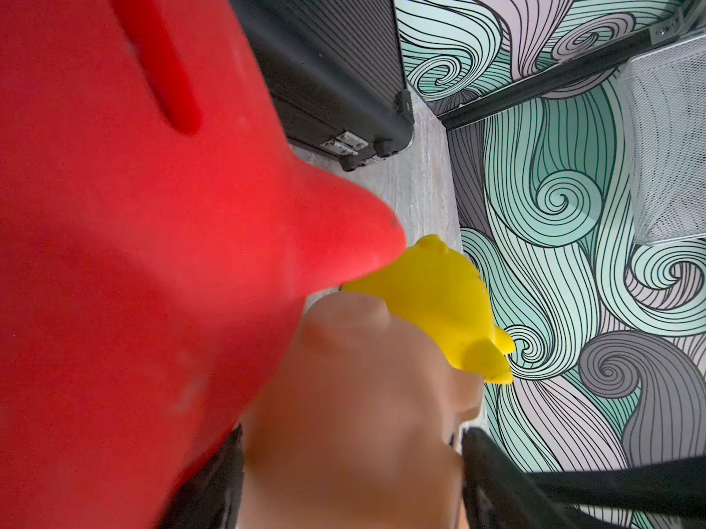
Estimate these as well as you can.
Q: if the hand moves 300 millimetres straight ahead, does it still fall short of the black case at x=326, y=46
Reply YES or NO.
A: NO
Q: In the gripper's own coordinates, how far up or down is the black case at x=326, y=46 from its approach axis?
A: It's 11.5 centimetres up.
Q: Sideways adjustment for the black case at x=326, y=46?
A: That's 1.1 centimetres to the left.
